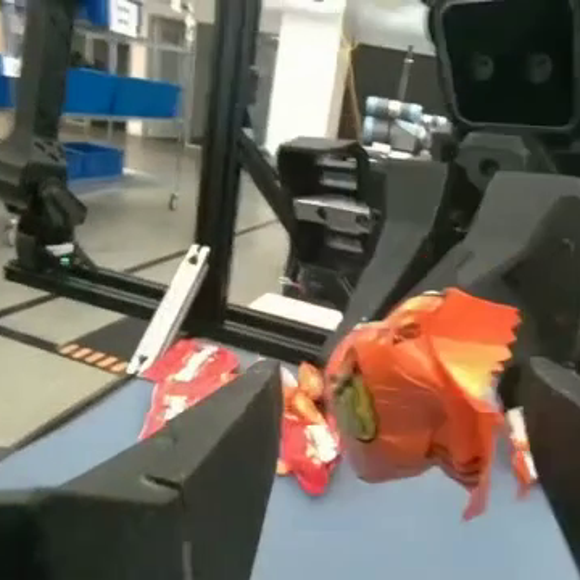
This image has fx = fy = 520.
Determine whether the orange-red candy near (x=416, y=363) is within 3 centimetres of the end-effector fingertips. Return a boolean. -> True
